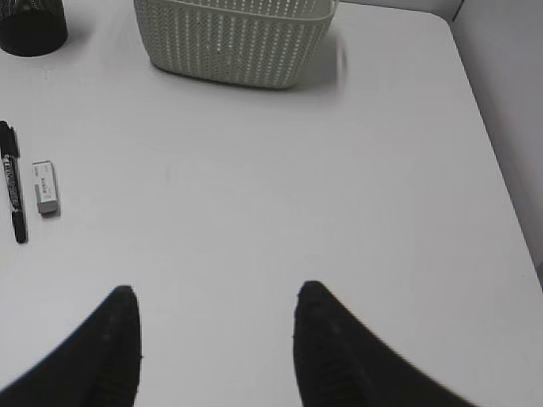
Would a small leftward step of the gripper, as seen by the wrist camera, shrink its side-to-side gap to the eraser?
yes

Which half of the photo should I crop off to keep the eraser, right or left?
right

